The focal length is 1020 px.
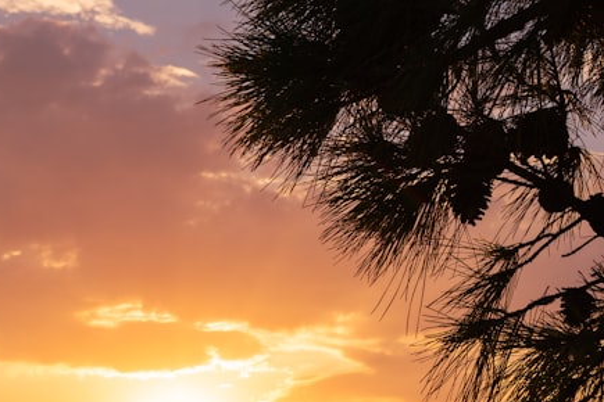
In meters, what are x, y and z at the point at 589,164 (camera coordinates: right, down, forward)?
(0.77, -0.10, 2.68)

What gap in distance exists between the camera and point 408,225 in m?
2.68

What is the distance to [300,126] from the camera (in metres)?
2.70

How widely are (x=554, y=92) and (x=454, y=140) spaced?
1.22 ft

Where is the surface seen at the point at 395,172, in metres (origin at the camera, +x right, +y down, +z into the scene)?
(0.24, -0.07, 2.56)

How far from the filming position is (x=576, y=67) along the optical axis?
275 centimetres

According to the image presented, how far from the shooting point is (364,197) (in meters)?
2.63

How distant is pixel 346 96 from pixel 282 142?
9.0 inches

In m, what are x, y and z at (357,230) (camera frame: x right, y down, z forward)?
(0.15, 0.08, 2.69)

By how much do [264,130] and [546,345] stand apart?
37.4 inches

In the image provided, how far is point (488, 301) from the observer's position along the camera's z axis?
106 inches

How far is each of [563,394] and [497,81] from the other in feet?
2.86

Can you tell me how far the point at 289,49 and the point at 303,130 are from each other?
8.7 inches

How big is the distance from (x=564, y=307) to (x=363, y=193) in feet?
1.93

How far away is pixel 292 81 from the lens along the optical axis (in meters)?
2.66

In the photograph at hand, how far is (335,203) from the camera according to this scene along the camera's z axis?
8.72ft

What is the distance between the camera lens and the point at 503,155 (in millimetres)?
2366

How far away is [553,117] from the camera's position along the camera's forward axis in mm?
2528
